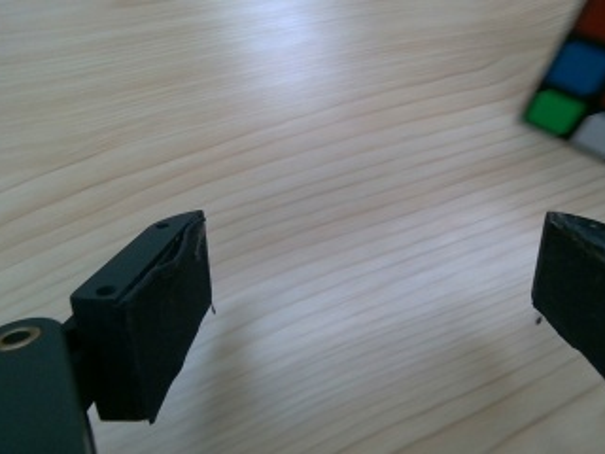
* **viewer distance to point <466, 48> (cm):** 17.4
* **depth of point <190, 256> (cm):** 8.4
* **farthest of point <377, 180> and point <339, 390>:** point <377, 180>
